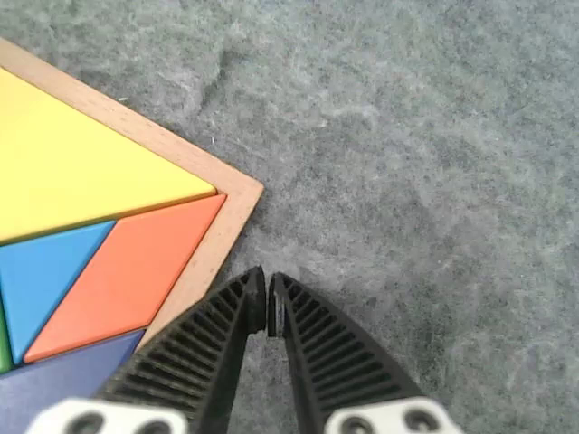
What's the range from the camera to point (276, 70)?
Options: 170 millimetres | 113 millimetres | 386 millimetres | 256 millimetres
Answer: 170 millimetres
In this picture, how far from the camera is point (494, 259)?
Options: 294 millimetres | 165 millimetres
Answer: 165 millimetres
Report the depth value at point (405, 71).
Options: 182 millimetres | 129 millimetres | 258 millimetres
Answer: 182 millimetres
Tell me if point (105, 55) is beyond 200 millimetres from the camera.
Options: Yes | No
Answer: No
